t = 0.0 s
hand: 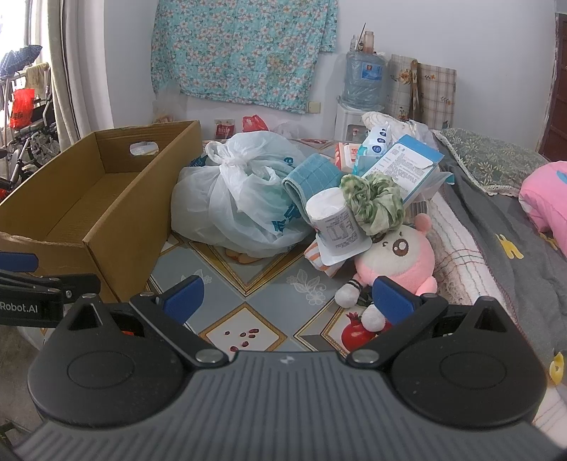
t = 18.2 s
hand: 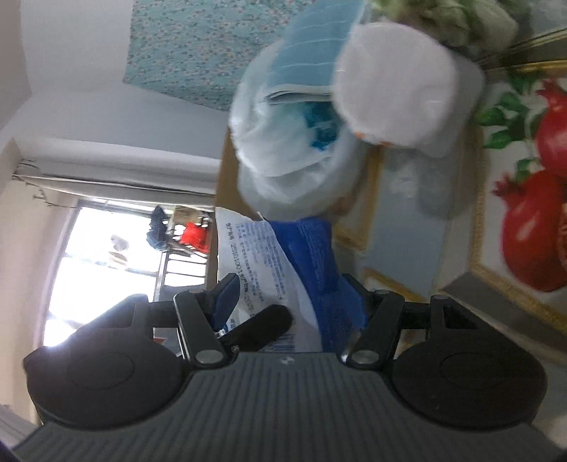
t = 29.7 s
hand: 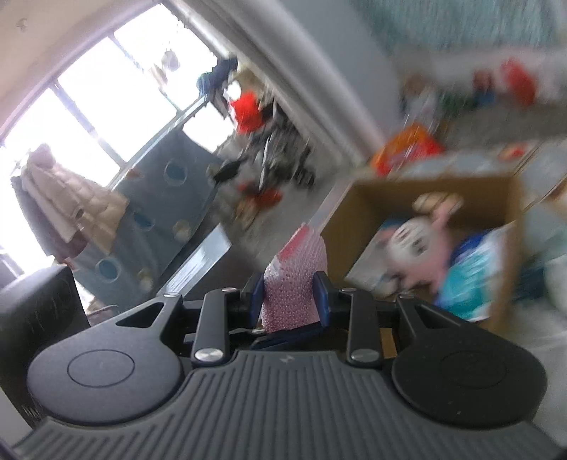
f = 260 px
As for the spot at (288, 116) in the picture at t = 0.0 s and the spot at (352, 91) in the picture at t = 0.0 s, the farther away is the spot at (288, 116) in the picture at t = 0.0 s.
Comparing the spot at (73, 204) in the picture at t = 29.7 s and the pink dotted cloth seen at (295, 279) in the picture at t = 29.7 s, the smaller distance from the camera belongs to the pink dotted cloth seen at (295, 279) in the picture at t = 29.7 s.
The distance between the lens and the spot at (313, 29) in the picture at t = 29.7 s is 131 cm.
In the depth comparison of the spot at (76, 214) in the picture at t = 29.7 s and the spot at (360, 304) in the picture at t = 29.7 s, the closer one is the spot at (360, 304) in the picture at t = 29.7 s.
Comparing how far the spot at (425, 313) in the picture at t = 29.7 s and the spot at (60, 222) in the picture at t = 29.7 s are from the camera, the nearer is the spot at (425, 313) in the picture at t = 29.7 s.
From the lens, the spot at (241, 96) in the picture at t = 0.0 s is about 172 cm away.
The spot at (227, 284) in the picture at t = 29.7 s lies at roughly 140 cm from the camera.
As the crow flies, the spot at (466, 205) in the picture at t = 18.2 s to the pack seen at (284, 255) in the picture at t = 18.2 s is 10 cm.
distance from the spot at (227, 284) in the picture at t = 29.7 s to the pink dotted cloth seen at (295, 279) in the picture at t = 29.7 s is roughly 135 cm
